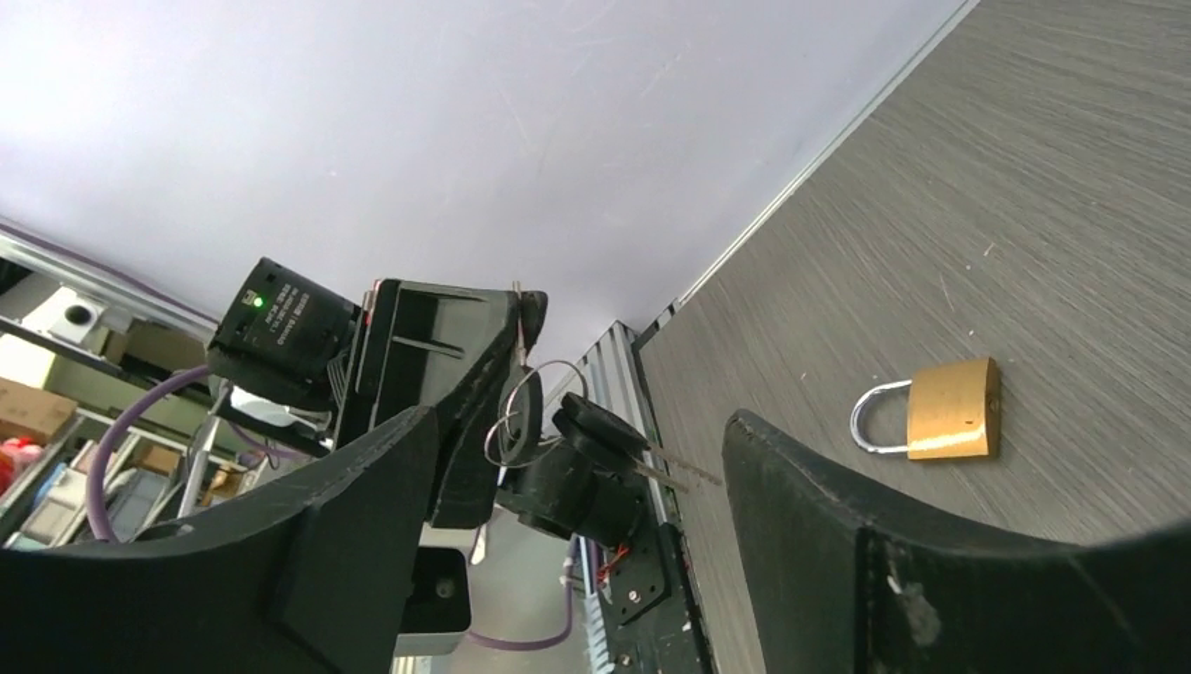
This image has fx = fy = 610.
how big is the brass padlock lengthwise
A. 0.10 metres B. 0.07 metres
A
